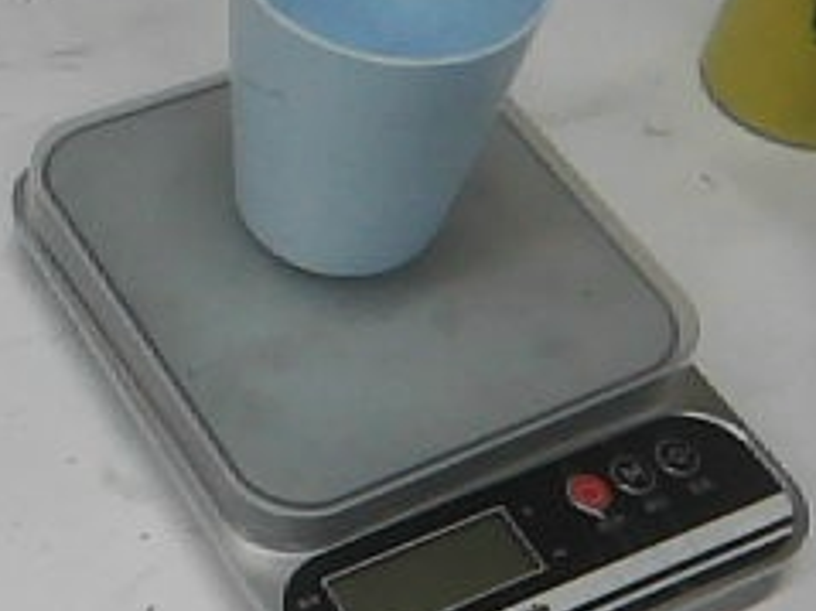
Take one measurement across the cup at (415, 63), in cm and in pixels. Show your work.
Real span ≈ 6.6 cm
Endpoints: (233, 63), (520, 63)
Apparent span = 520 − 233 = 287 px
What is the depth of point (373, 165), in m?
0.398
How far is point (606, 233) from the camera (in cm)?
46.2
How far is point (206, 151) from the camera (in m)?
0.463
